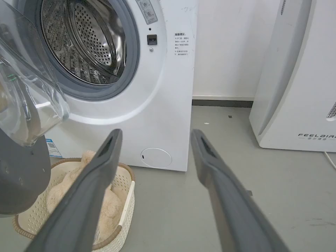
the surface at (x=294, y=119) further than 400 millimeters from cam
yes

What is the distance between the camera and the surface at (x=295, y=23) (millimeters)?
The surface at (x=295, y=23) sits about 494 millimeters away.

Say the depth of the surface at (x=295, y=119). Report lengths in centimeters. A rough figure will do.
I'd say 63 centimeters.

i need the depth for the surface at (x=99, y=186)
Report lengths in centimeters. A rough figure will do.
Approximately 7 centimeters.

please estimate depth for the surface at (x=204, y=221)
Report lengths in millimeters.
Looks like 535 millimeters.

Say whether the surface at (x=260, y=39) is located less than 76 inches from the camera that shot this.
yes

